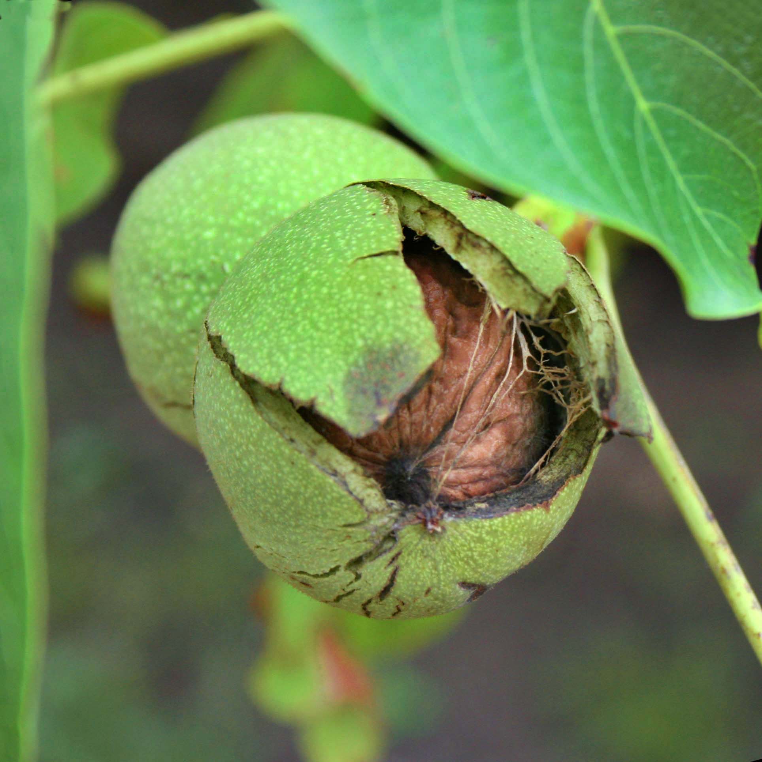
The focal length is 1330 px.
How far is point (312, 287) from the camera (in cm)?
13.2
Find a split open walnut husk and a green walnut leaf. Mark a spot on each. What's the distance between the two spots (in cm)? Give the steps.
Split open walnut husk: at (408, 396), depth ≈ 12.6 cm
Green walnut leaf: at (283, 87), depth ≈ 22.4 cm
Difference in the image plane ≈ 5.4 cm
Depth difference = 22.4 - 12.6 = 9.8 cm
Distance = √(difference in the image plane² + depth difference²) = √(5.4² + 9.8²) = 11.2 cm
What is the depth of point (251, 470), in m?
0.133
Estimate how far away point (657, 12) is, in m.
0.143
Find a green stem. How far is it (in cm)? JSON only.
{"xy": [163, 54], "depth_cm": 19.4}
